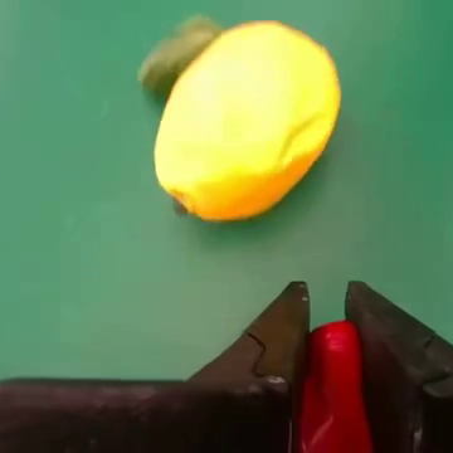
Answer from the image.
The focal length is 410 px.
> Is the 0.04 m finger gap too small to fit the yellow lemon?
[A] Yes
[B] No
[A]
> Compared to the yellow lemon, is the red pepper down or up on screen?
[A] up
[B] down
[B]
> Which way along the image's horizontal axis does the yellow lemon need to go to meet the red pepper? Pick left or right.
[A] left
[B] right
[B]
